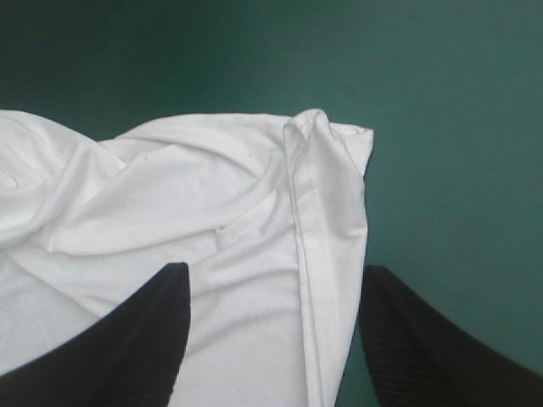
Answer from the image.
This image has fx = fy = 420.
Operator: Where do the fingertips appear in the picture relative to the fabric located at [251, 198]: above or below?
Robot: The fingertips appear below the fabric located at [251, 198] in the picture.
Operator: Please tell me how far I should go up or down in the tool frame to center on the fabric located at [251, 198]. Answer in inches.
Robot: Move the gripper 3.0 inches down.
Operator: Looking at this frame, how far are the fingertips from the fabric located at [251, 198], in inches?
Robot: About 10.5 inches straight-line.
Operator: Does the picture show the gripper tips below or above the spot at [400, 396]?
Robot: In the picture, the gripper tips are above the spot at [400, 396].
